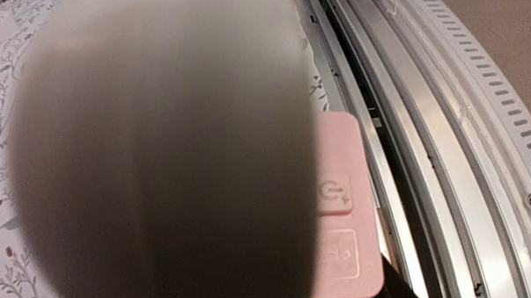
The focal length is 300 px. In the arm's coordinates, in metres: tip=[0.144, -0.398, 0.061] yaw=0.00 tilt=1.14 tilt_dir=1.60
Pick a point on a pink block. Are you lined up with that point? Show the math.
Pink block: pixel (349, 261)
Spot straight below the gripper: (274, 281)
Gap right in the image ~ 0.022 m
Gap up in the image ~ -0.007 m (measured parallel to the ground, though from here the point appears above the landing spot)
Image right, in the arm's axes = (cos(yaw), sin(yaw)) = (cos(0.00), sin(0.00)) = (1.000, 0.000)
Image up, in the arm's axes = (-sin(yaw), cos(yaw)) = (0.000, 1.000)
Move = gap right * image right + gap up * image up = 0.022 * (1.000, 0.000) + (-0.007) * (0.000, 1.000) = (0.022, -0.007) m
Target = tip + move = (0.144, -0.398) + (0.022, -0.007) = (0.166, -0.405) m
Distance to move = sqrt(0.022**2 + (-0.007)**2) = 0.023 m
Lined up (within 0.02 m)? 0.023 >= 0.02, so no
